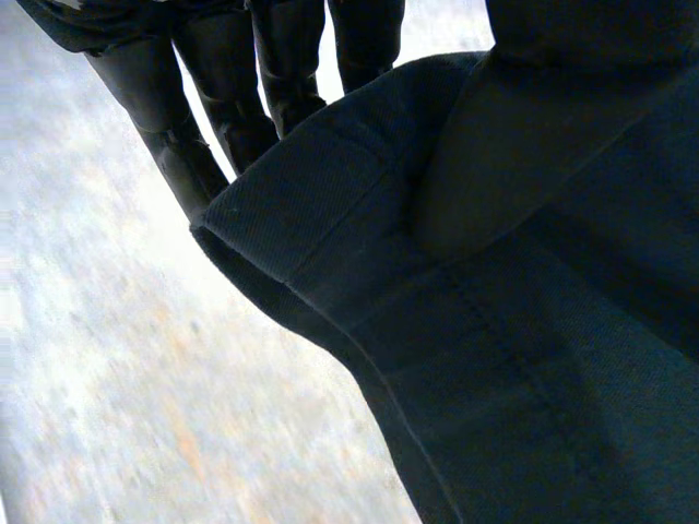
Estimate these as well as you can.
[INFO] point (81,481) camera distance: 0.557 metres
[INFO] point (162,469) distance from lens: 0.567 metres
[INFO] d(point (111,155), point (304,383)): 0.559 metres
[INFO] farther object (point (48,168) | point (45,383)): point (48,168)
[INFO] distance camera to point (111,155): 0.792 metres
